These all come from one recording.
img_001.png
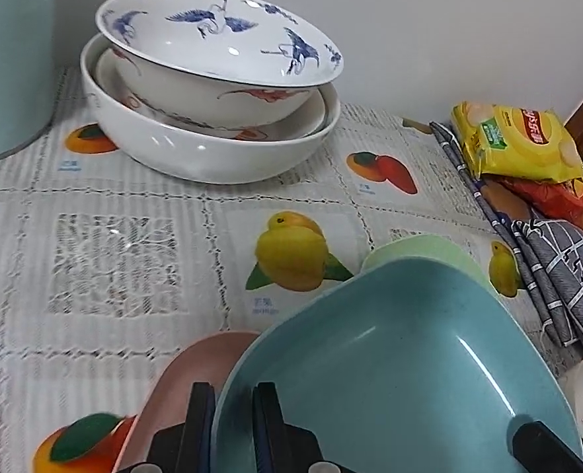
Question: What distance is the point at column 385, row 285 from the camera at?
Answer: About 6.1 inches

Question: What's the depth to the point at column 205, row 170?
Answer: About 9.8 inches

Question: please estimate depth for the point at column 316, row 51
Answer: About 12.2 inches

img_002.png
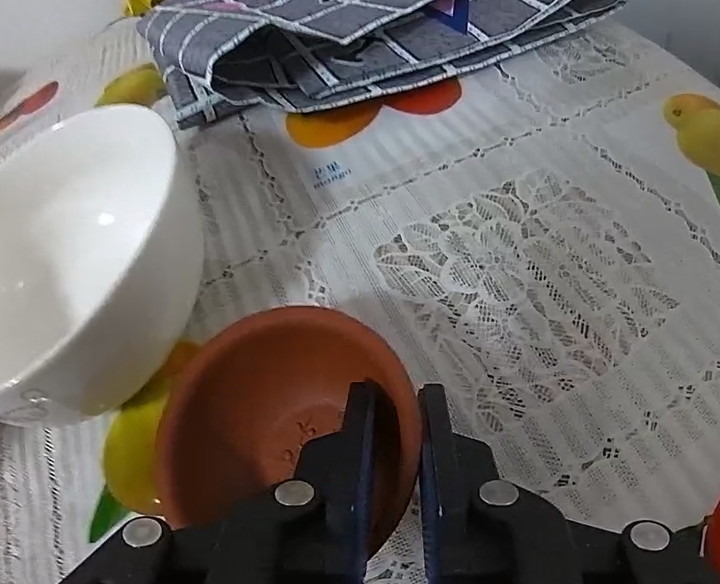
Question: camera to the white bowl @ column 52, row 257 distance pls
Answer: About 7.2 inches

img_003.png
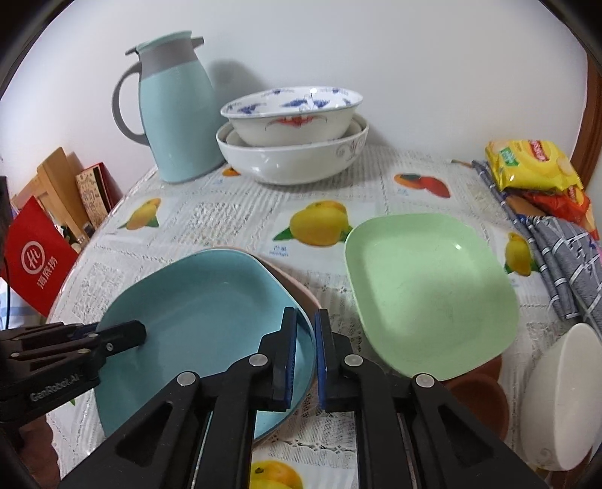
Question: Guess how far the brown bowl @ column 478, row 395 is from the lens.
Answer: About 3.9 inches

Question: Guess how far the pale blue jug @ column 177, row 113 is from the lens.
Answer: About 9.4 inches

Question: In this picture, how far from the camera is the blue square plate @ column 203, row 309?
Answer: About 6.0 inches

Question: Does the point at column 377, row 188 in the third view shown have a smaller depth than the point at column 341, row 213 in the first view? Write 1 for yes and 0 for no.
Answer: 1

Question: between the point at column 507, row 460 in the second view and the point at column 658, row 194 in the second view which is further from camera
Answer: The point at column 658, row 194 in the second view

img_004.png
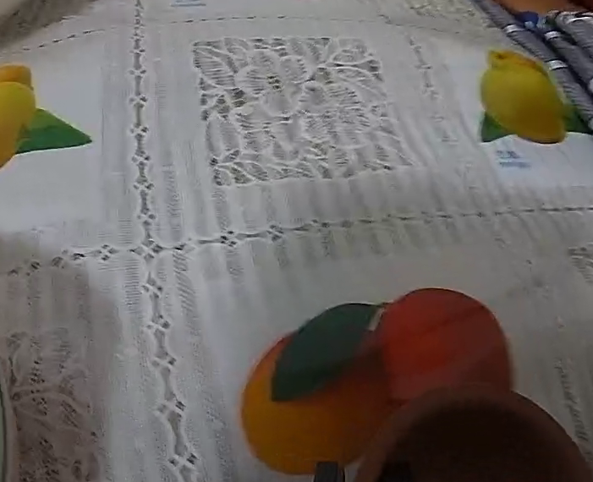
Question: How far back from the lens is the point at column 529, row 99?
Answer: About 9.3 inches

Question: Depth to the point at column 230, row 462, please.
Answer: About 4.9 inches

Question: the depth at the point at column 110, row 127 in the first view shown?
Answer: About 9.2 inches

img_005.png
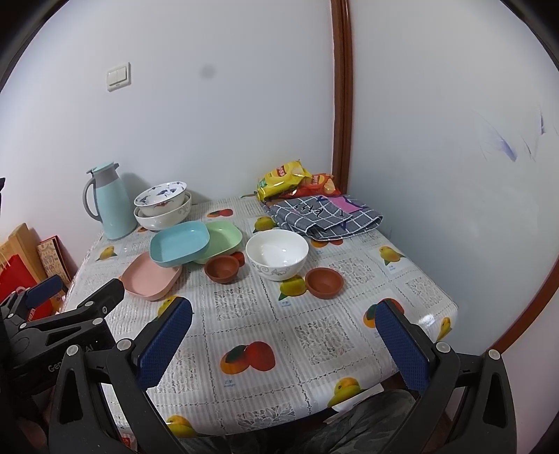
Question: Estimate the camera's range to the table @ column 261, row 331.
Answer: About 12.9 inches

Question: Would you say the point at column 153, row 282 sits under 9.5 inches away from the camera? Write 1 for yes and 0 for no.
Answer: 0

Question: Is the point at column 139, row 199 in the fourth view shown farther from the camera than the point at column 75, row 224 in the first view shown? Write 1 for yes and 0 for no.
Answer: 0

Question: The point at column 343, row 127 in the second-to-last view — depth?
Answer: About 8.0 inches

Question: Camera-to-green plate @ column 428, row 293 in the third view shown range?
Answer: About 6.8 inches

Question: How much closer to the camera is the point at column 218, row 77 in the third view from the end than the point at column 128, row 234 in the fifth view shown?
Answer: 10.7 inches

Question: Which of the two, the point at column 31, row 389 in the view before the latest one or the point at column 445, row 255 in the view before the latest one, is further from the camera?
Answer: The point at column 445, row 255 in the view before the latest one

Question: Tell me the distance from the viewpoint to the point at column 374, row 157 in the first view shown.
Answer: About 16.2 inches

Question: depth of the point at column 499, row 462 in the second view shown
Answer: About 4.9 inches

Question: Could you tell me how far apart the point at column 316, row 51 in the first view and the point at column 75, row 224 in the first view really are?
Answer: About 8.9 inches

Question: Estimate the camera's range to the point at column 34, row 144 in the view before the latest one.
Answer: About 6.9 inches

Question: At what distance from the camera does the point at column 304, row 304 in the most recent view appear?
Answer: About 14.8 inches

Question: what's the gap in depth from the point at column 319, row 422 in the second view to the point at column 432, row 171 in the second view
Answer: About 2.3 inches

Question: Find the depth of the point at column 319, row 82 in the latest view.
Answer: About 25.8 inches

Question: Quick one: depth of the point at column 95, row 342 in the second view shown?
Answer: About 4.4 inches

